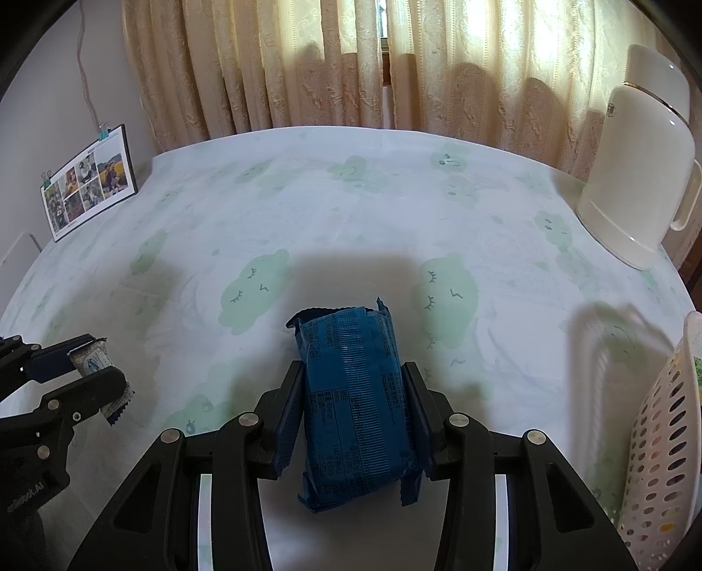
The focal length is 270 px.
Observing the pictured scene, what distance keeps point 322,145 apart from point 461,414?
1.133 feet

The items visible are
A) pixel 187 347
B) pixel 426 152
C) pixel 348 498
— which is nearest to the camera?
pixel 348 498

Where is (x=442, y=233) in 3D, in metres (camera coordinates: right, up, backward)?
(0.070, 0.049, -0.197)

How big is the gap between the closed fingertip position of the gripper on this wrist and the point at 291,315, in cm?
5.3

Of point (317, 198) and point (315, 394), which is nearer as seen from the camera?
point (315, 394)

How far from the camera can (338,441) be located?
90mm

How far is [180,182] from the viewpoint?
0.33 m

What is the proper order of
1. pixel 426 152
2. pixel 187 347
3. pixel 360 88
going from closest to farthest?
pixel 187 347
pixel 426 152
pixel 360 88

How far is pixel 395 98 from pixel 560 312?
0.74m

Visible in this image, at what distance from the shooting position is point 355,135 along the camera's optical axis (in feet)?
1.00

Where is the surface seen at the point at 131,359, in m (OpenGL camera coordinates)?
(-0.152, -0.043, -0.138)

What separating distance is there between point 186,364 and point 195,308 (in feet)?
0.14

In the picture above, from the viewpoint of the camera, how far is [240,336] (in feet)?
0.49

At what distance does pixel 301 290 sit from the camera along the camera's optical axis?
0.17m

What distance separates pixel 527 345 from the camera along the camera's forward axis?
0.13m

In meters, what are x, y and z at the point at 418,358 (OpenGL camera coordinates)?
(0.034, -0.031, -0.134)

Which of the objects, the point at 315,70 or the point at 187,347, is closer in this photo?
the point at 187,347

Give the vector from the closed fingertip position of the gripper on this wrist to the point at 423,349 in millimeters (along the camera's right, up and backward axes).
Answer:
(36, 9, -7)

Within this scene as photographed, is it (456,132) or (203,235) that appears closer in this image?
(203,235)

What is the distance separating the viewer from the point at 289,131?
1.053ft

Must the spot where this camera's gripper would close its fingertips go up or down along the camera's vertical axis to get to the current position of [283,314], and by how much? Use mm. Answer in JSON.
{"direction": "up", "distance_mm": 27}

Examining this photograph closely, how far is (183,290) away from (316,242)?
0.358 feet

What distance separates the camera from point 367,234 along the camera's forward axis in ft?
0.66

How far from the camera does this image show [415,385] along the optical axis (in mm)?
97

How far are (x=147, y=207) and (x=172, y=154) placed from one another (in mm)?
173

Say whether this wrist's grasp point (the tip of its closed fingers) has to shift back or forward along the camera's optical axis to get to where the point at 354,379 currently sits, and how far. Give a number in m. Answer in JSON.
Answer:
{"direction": "back", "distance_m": 0.026}

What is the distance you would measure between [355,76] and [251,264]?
2.249 ft
